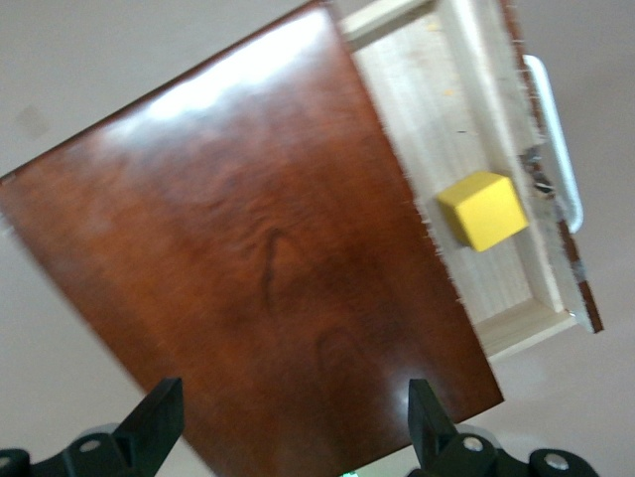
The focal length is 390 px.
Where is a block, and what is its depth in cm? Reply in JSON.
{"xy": [481, 208], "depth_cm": 31.7}
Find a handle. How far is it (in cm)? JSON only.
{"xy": [578, 218], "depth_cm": 35.0}
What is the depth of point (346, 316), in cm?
29.4
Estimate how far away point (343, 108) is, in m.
0.247
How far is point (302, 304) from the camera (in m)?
0.288
